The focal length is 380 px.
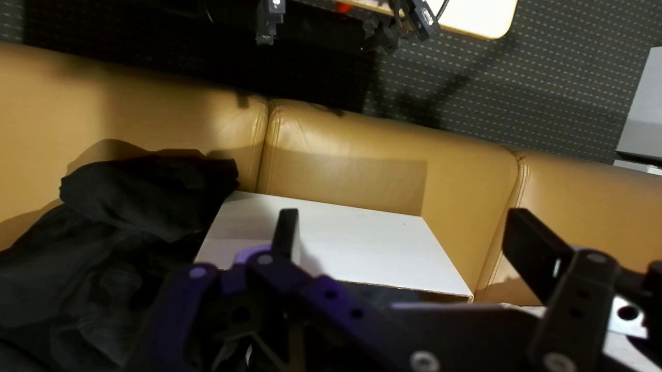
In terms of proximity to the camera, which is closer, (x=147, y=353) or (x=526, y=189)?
(x=147, y=353)

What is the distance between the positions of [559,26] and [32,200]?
1.546 metres

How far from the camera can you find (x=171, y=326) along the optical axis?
0.087 metres

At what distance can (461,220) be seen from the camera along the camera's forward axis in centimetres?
91.0

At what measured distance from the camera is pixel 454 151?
865 mm

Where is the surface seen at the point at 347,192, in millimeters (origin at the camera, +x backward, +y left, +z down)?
(-813, -30, 12)

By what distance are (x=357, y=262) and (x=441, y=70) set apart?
877 millimetres

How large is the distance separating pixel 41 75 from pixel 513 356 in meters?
0.762

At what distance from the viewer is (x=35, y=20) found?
93.4 centimetres

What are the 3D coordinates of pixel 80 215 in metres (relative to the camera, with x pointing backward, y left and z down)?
(-0.600, 0.399, 0.045)

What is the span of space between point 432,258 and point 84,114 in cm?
62.9

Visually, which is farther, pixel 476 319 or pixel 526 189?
pixel 526 189

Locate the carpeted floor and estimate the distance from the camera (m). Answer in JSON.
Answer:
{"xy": [516, 93], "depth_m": 1.318}

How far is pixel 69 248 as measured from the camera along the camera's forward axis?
56.7 cm

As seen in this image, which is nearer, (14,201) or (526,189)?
(14,201)

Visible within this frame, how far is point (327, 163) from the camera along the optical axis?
2.589 feet

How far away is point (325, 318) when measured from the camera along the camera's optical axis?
0.275 feet

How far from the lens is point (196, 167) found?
2.216 feet
